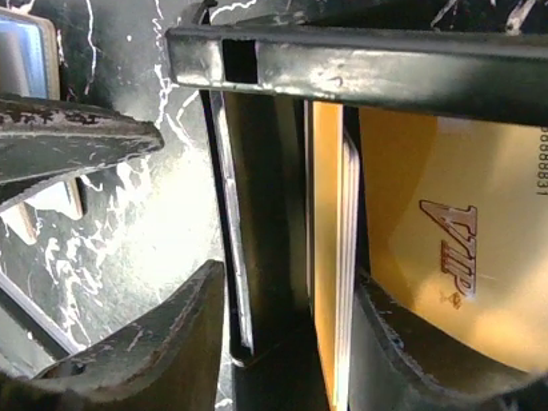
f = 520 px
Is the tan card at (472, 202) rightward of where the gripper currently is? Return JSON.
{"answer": true}

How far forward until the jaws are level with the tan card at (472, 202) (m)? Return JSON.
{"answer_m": 0.006}

